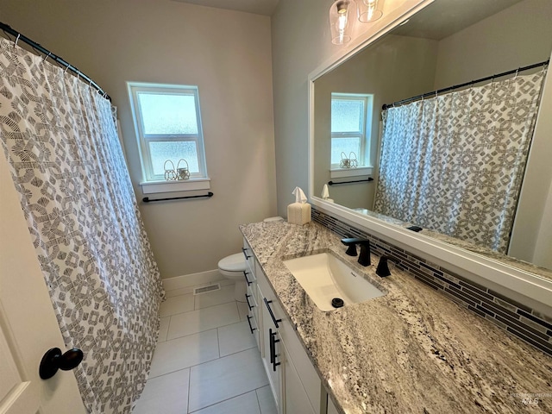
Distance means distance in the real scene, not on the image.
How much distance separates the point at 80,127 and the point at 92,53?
3.52ft

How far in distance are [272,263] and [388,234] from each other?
0.58 metres

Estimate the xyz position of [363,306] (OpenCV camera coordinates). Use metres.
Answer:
(0.31, 0.36, 0.78)

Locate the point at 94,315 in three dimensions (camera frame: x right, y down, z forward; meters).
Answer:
(-0.90, 0.53, 1.08)

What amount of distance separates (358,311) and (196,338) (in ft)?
5.11

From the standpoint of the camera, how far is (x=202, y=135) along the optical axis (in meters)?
2.18

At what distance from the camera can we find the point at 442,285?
0.81m

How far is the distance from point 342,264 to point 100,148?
1622 mm

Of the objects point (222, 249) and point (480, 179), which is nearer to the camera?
point (480, 179)

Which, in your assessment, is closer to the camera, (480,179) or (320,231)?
(480,179)

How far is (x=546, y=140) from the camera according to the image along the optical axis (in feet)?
1.83

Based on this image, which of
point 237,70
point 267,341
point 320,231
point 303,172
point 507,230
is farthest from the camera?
point 237,70

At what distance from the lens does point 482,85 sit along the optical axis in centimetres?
67

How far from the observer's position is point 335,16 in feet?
3.58

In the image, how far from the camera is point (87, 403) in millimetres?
989

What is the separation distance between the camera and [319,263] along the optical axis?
1234mm

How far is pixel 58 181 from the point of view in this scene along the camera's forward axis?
3.18 feet

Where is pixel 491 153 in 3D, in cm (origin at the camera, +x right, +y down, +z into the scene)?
(66, -17, 67)

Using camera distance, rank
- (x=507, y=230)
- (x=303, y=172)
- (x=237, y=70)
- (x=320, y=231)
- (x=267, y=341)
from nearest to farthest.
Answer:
(x=507, y=230)
(x=267, y=341)
(x=320, y=231)
(x=303, y=172)
(x=237, y=70)

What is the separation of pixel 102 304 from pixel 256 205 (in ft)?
5.41

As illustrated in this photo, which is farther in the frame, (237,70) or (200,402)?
(237,70)

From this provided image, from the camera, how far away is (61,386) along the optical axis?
1.89 ft

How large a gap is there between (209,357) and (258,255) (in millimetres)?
999
